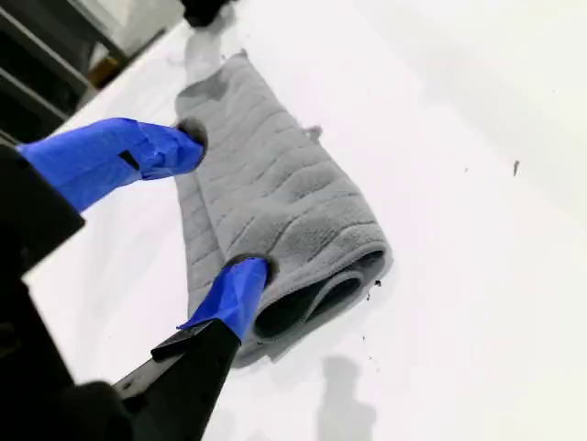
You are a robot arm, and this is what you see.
The camera is separated from the spot at pixel [560, 322] by 14 centimeters.
Given the spot at pixel [288, 310] and the spot at pixel [565, 277], the farther one from the lens is the spot at pixel [288, 310].
The range from the camera to the spot at pixel [543, 318] is 14 centimeters.
Going straight from the spot at pixel [565, 277] to the spot at pixel [542, 302] covers 1 centimeter.
The spot at pixel [542, 302] lies at roughly 14 centimeters from the camera.
